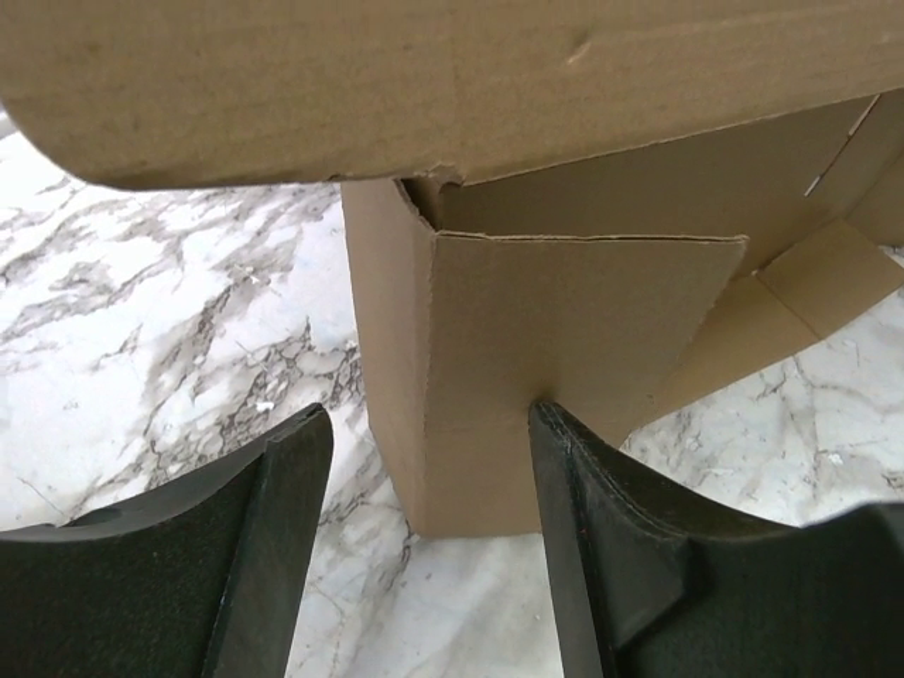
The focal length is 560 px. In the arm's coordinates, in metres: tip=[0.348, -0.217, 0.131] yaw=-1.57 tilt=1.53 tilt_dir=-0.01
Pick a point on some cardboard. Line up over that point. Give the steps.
Cardboard: at (164, 92)
Spot straight below the gripper: (430, 415)
Offset right in the picture ≈ -0.025 m
Offset up in the picture ≈ -0.026 m (measured parallel to the ground, though from here the point appears above the landing spot)
Picture right, in the arm's axes = (cos(yaw), sin(yaw)) = (cos(-1.57), sin(-1.57)) = (0.001, -1.000)
Picture up, in the arm's axes = (-sin(yaw), cos(yaw)) = (1.000, 0.001)
Move = offset right * picture right + offset up * picture up = -0.025 * (0.001, -1.000) + (-0.026) * (1.000, 0.001) = (-0.026, 0.025) m
New position = tip + move = (0.348, -0.217) + (-0.026, 0.025) = (0.322, -0.192) m
Length of the move = sqrt((-0.026)^2 + 0.025^2) = 0.036 m
Already lined up (within 0.02 m)? 0.036 >= 0.02, so no
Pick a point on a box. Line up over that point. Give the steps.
Box: at (567, 283)
Spot straight below the gripper: (430, 415)
Offset right in the picture ≈ 0.028 m
Offset up in the picture ≈ 0.004 m
Picture right, in the arm's axes = (cos(yaw), sin(yaw)) = (cos(-1.57), sin(-1.57)) = (0.001, -1.000)
Picture up, in the arm's axes = (-sin(yaw), cos(yaw)) = (1.000, 0.001)
Move = offset right * picture right + offset up * picture up = 0.028 * (0.001, -1.000) + 0.004 * (1.000, 0.001) = (0.004, -0.028) m
New position = tip + move = (0.348, -0.217) + (0.004, -0.028) = (0.352, -0.245) m
Length of the move = sqrt(0.004^2 + (-0.028)^2) = 0.028 m
Already lined up (within 0.02 m)? 0.028 >= 0.02, so no
